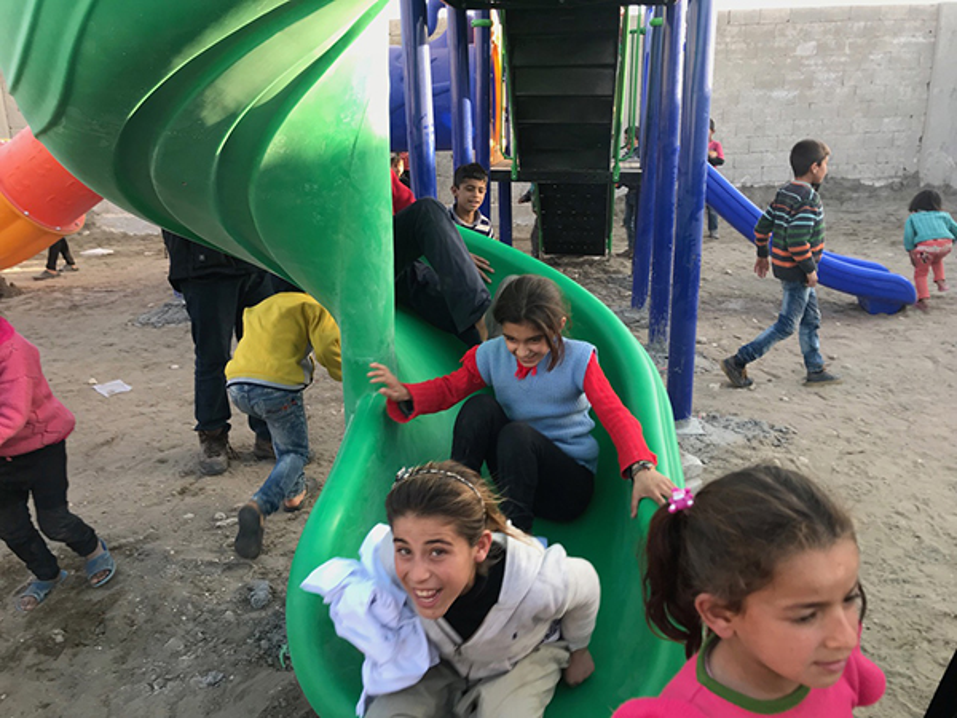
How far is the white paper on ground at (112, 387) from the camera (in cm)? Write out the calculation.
Opposite edges: (96, 392), (130, 385)
Real size ≈ 20.2 cm
Apparent size = √((130 − 96)² + (392 − 385)²) = 35 px
Focal length ≈ 750 px
Depth = focal length × real size / apparent size = 750 × 20.2 / 35 = 432.9 cm
